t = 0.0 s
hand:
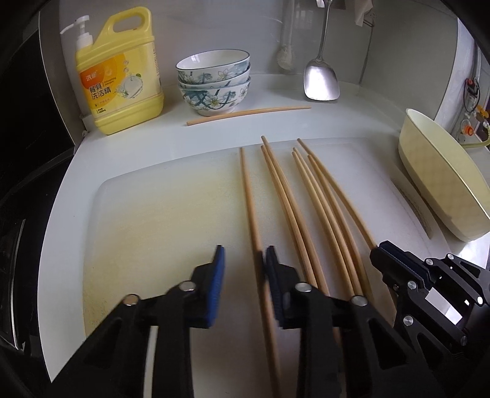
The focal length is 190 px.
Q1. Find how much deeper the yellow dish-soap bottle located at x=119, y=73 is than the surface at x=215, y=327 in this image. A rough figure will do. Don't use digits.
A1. Eighty-seven millimetres.

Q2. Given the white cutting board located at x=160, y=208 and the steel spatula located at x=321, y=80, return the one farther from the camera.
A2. The steel spatula.

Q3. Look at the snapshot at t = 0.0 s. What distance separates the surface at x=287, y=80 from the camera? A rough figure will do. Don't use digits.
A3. Three hundred sixty-eight millimetres.

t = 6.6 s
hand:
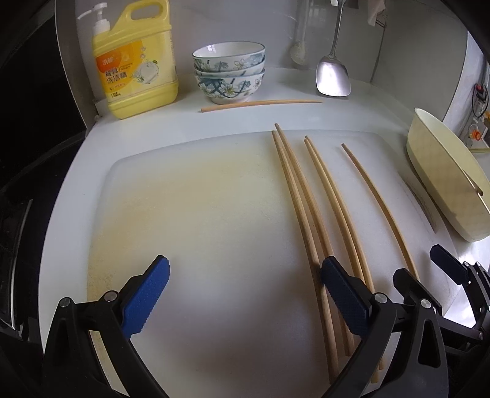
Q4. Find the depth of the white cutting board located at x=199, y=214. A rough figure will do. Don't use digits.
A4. One hundred forty-four millimetres.

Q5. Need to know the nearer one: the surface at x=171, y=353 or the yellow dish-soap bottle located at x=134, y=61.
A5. The surface at x=171, y=353.

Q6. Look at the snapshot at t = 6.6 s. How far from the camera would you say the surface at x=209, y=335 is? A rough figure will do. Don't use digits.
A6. Ninety-four millimetres.

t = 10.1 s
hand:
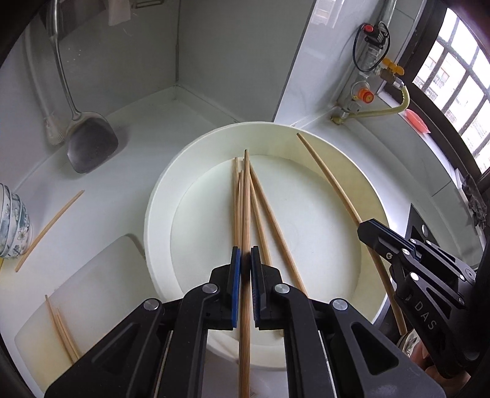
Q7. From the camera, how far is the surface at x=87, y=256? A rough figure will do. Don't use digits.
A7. One hundred eighty-four millimetres.

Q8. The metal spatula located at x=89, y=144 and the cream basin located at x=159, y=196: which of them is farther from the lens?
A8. The metal spatula.

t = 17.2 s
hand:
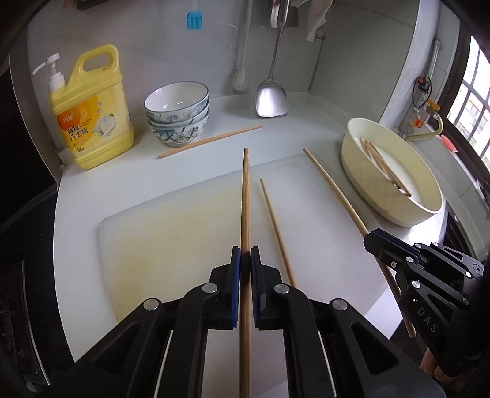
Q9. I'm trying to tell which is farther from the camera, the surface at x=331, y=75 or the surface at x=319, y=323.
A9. The surface at x=331, y=75.

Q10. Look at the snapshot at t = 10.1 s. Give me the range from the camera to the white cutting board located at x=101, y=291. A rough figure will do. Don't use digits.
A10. One hundred sixty-one millimetres.

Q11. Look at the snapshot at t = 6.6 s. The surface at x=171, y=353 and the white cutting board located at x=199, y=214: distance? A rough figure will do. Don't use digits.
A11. One hundred five millimetres.

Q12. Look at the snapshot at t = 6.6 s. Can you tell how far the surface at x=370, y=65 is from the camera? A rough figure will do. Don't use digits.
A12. Three hundred forty-nine millimetres.

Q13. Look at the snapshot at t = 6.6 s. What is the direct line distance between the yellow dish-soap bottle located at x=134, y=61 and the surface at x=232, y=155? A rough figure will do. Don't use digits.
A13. Two hundred forty millimetres.

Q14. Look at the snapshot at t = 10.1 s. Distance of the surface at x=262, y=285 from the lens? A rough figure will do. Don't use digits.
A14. Eighty millimetres.

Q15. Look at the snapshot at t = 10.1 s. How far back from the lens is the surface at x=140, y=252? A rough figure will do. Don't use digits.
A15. Two hundred one millimetres.

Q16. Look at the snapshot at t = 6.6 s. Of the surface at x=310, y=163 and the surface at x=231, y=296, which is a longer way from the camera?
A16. The surface at x=310, y=163.

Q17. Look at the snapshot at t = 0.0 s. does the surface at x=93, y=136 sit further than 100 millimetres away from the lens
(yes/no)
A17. Yes.

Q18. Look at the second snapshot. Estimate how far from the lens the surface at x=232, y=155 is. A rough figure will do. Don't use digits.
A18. One hundred eighty-five millimetres.

